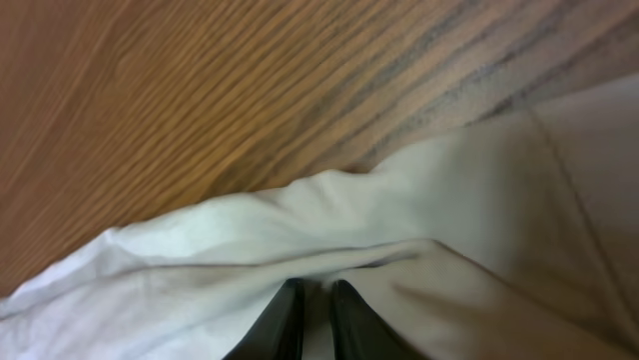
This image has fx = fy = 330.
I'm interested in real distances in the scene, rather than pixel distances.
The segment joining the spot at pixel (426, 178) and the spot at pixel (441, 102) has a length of 0.021 metres.
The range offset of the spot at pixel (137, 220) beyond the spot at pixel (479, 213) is 0.075 metres.
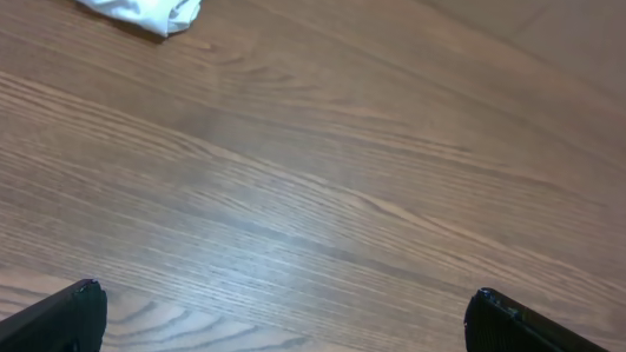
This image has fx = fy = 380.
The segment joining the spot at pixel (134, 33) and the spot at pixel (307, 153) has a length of 0.230 metres.
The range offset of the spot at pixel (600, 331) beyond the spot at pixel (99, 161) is 0.177 metres.
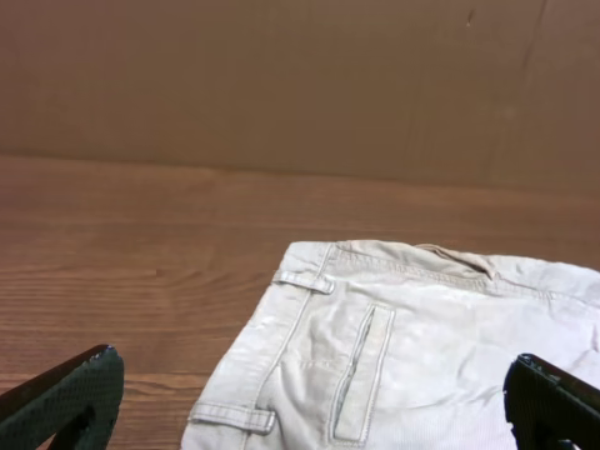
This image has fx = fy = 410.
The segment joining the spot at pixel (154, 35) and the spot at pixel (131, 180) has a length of 0.188 metres.
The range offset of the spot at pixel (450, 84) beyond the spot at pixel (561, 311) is 0.225 metres.
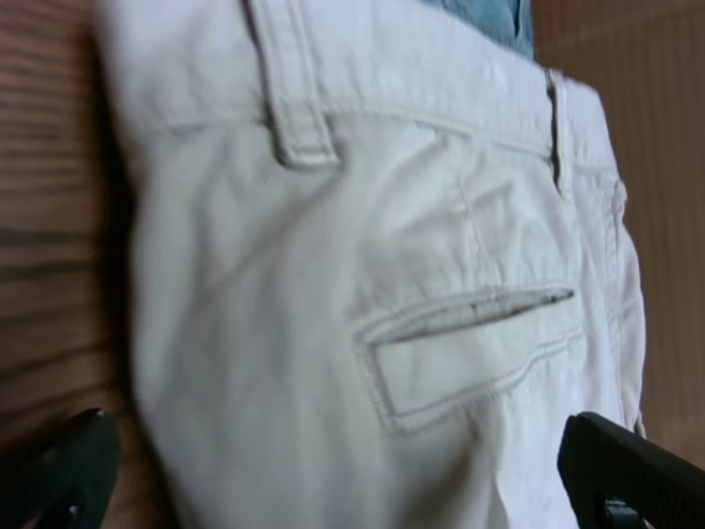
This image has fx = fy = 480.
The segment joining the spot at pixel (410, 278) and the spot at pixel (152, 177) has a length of 0.063 metres.
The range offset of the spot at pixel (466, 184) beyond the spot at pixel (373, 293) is 0.037 metres.
